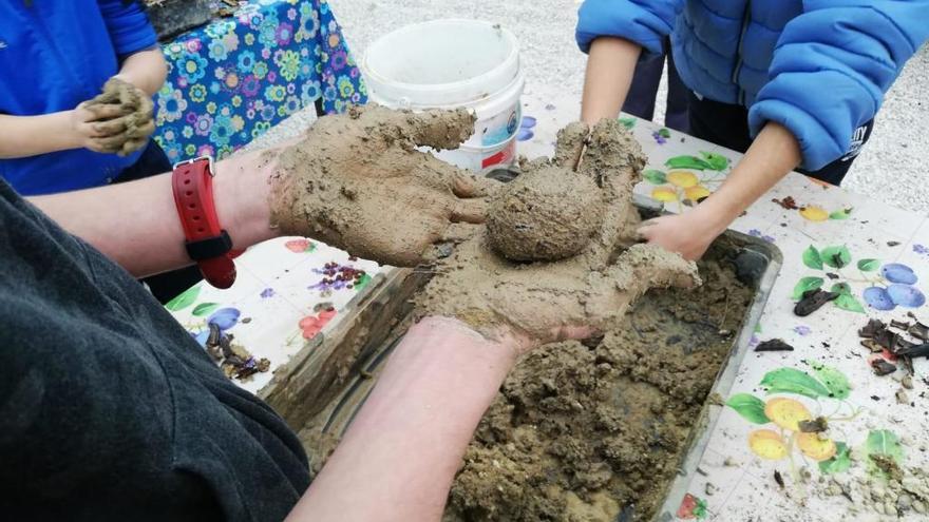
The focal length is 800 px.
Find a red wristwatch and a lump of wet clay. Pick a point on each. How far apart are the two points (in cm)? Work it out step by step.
Red wristwatch: at (203, 221), depth ≈ 50.2 cm
Lump of wet clay: at (545, 215), depth ≈ 48.7 cm
Gap across the image ≈ 21.3 cm
Depth gap = 50.2 − 48.7 = 1.5 cm
Distance = √(gap across the image² + depth gap²) = √(21.3² + 1.5²) = 21.4 cm
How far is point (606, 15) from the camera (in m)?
0.686
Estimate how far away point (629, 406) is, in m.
0.599
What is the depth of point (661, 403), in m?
0.595
